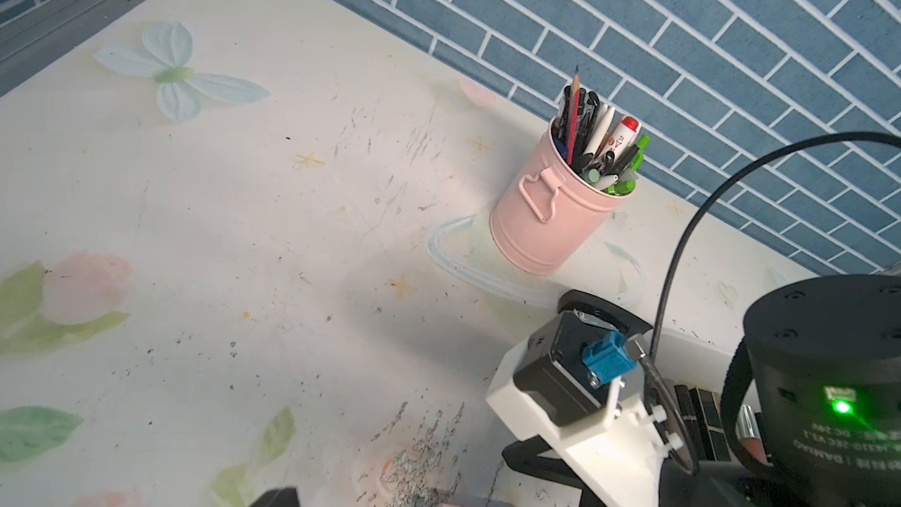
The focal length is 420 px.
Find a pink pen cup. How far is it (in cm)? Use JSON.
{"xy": [552, 210], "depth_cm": 35.5}
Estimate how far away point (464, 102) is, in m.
0.52
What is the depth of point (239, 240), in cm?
30.3
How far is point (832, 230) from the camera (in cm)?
71.7
